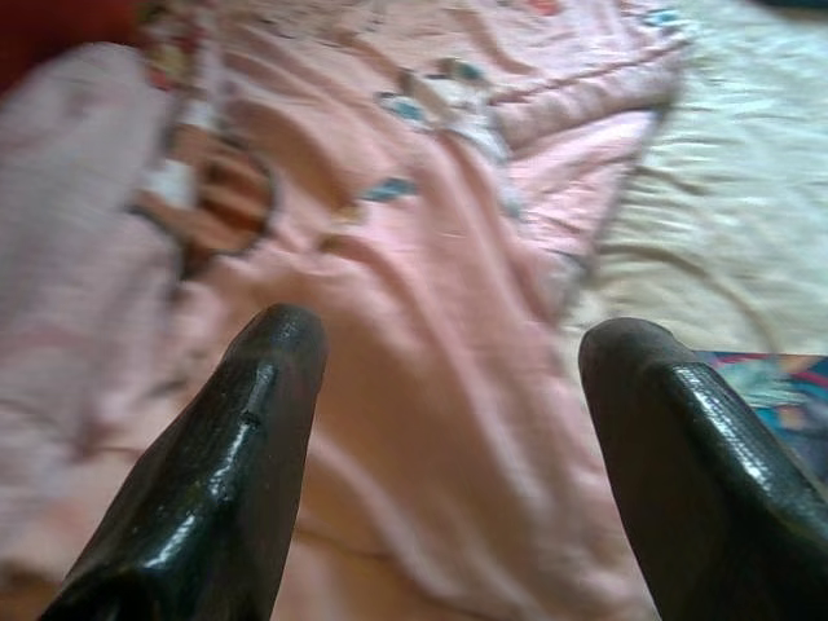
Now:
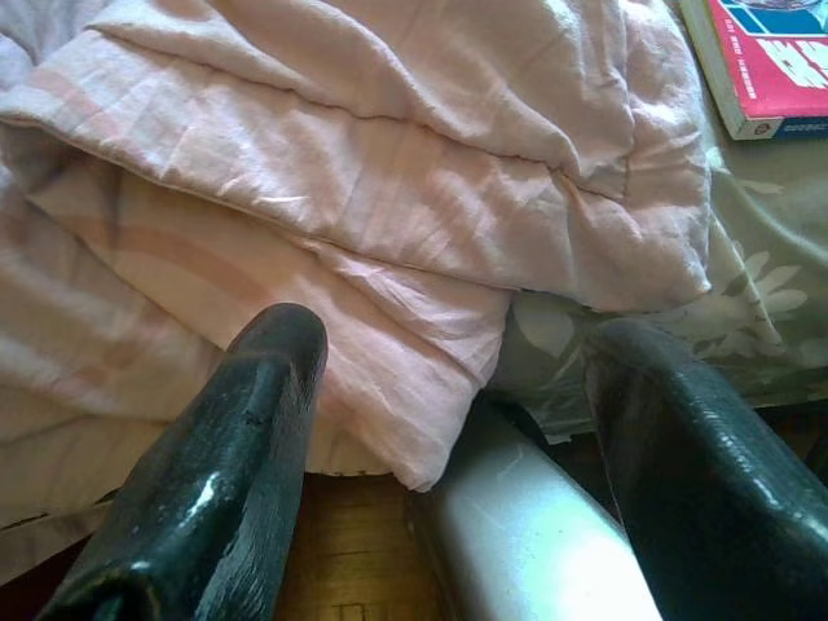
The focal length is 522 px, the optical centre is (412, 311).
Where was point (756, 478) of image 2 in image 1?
on the gripper
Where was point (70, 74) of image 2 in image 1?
[84, 497]
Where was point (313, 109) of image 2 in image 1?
[303, 545]
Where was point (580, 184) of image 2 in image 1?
out of view
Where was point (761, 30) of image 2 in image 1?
hidden
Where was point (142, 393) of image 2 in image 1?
out of view
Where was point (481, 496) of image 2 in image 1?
out of view
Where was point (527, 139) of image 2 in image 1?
[493, 602]
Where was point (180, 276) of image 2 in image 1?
out of view
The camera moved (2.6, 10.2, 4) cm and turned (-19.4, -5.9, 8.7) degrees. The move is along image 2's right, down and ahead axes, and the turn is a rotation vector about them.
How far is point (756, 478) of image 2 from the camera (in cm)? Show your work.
Match in image 1: it moves with the camera, so can't triangulate
Depth by eye: about 5.6 cm
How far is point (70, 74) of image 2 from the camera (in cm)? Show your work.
Match in image 1: (84, 497)
Lens distortion: small
With the camera's turn undone = (84, 497) rotated by (19.4, 5.9, -8.7) degrees = (189, 346)
Disparity in y = 346 - 74 = 272 px
Pixels from centre = 346 - 311 = 35 px
Depth = (focal length * move down - pixels from centre * move ahead) / disparity = (522 * 10.2 - 35 * 4) / 272 = (5324.4 - 140) / 272 = 5184.4 / 272 = 19.1 cm
